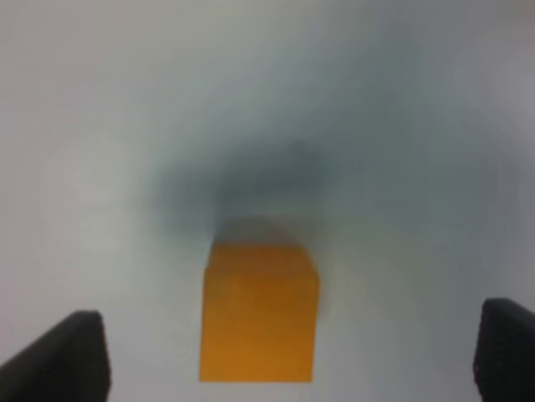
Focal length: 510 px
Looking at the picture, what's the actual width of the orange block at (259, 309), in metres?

It measures about 0.04 m.

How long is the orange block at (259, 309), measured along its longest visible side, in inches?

Somewhere around 2 in.

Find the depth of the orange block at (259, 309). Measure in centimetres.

Approximately 17 cm.

